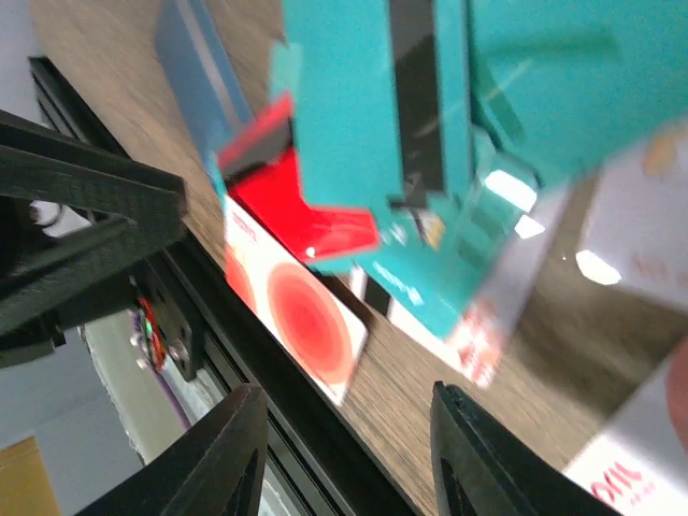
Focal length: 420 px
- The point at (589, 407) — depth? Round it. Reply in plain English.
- The camera sees the point at (589, 407) at a depth of 9 cm.
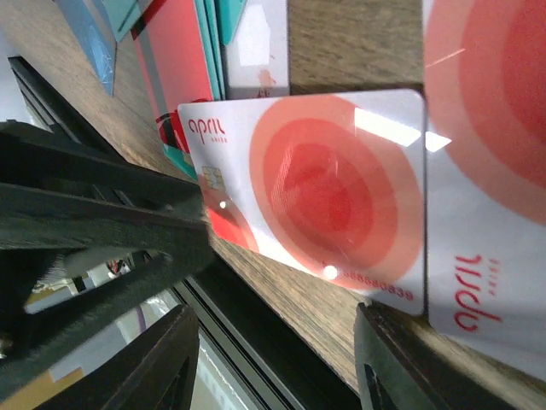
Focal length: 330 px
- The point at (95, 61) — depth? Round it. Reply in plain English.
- The camera sees the point at (95, 61) at a depth of 19 cm.
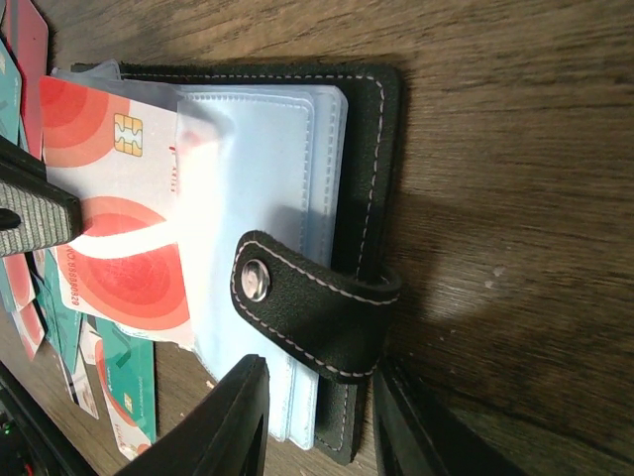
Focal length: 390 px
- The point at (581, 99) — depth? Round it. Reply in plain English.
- The camera sees the point at (581, 99) at a depth of 6 cm.
